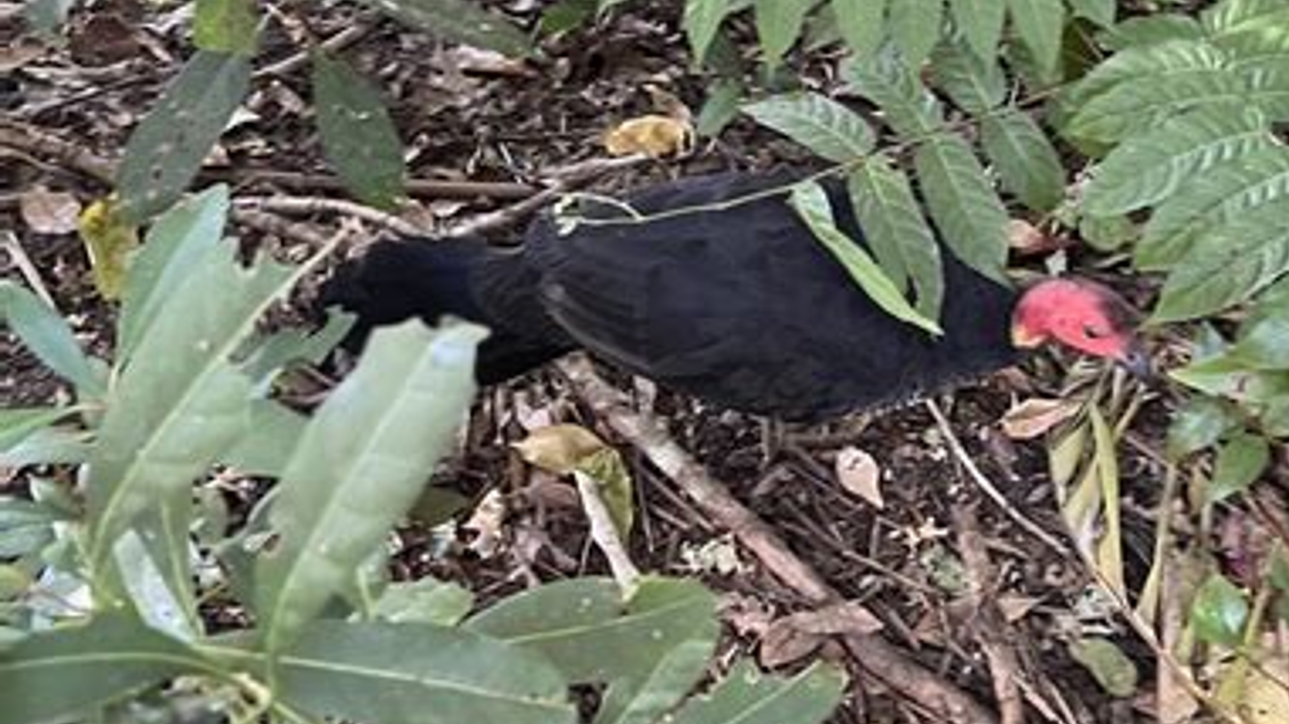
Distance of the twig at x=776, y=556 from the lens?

5.8 feet

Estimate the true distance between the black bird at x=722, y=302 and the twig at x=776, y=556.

0.6 feet

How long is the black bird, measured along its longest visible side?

1.7 feet

